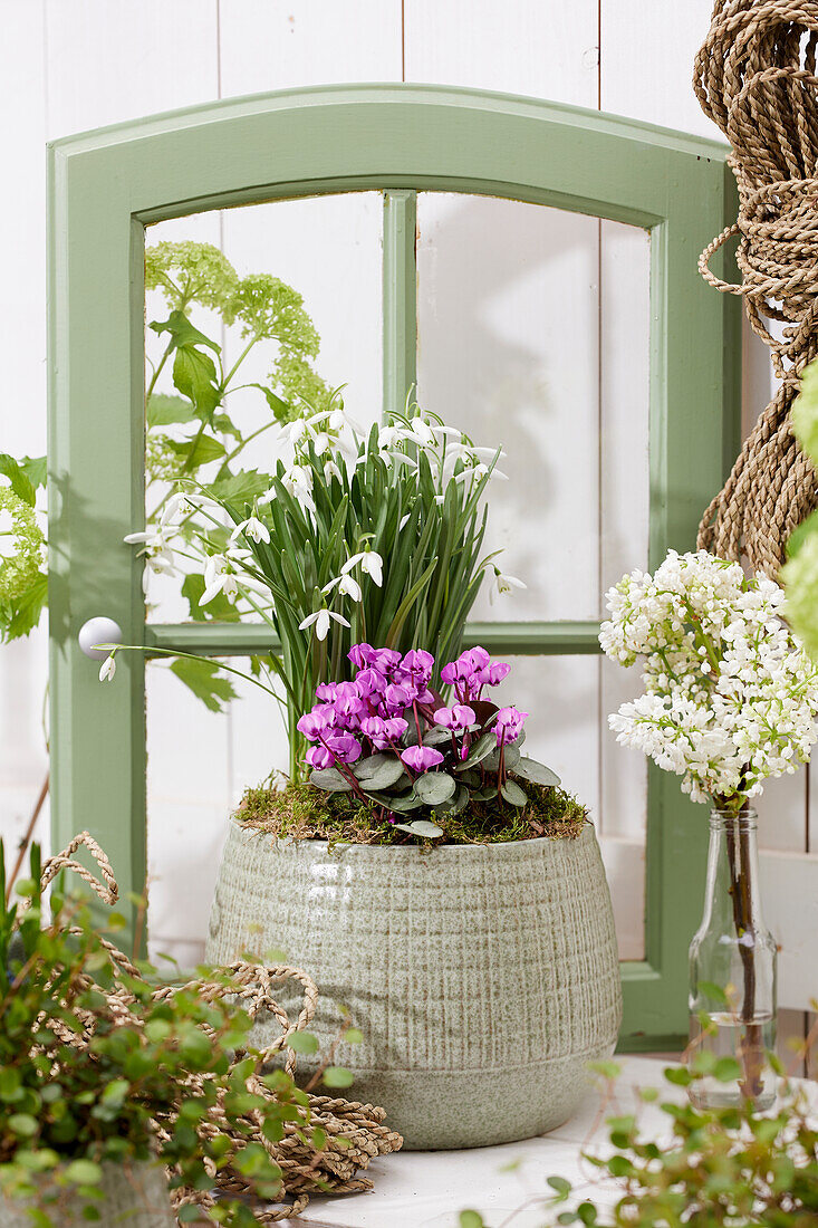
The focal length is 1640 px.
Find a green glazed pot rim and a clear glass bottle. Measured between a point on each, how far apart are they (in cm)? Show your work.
Green glazed pot rim: at (419, 848), depth ≈ 95.3 cm
Clear glass bottle: at (733, 969), depth ≈ 104.0 cm
Gap in the image plane ≈ 21.8 cm
Depth gap = 104.0 - 95.3 = 8.7 cm
Straight-line distance = sqrt(gap in the image plane^2 + depth gap^2) = sqrt(21.8^2 + 8.7^2) = 23.5 cm
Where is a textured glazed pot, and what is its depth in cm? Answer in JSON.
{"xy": [439, 971], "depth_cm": 94.1}
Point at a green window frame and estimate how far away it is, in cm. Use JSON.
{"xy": [394, 166], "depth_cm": 113.6}
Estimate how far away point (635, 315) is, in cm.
118.7
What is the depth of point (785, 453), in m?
1.08
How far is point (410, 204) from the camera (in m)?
1.15
